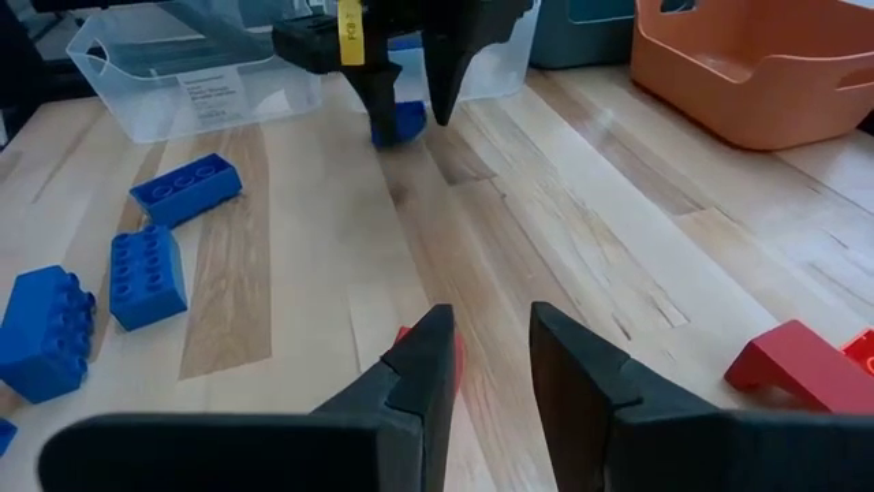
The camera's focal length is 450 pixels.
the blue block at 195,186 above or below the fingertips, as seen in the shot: above
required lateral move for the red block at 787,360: right
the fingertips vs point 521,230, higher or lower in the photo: lower
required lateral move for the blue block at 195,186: left
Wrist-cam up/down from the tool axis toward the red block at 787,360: down
